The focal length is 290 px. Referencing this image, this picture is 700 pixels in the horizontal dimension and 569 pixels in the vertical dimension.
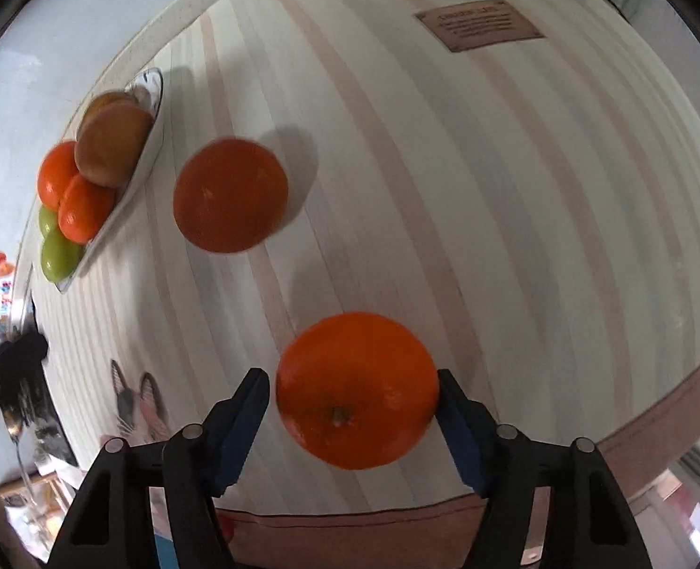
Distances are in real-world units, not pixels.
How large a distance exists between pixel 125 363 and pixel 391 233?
0.808 ft

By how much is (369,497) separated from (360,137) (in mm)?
194

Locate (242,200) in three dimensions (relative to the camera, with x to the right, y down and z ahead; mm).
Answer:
(-42, -34, 108)

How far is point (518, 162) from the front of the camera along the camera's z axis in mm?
113

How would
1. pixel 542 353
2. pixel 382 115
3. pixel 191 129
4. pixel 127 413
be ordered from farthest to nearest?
pixel 127 413 > pixel 191 129 > pixel 382 115 > pixel 542 353

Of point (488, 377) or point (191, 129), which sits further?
point (191, 129)

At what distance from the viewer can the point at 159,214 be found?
17.9 centimetres

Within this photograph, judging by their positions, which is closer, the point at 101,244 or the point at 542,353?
the point at 542,353

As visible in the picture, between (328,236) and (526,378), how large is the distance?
0.116 m

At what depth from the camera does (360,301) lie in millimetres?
134

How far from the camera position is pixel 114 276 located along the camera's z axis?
0.658ft

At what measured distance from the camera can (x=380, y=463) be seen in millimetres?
93

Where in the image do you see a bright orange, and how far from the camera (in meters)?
[355,388], 0.090 meters

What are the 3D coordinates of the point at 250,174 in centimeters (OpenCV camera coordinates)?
(-3.9, -4.4, 10.6)

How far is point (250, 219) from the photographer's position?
0.373 ft

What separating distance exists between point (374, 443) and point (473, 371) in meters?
0.058

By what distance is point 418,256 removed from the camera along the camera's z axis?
0.127 meters

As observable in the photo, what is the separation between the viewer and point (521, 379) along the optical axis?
0.112 metres
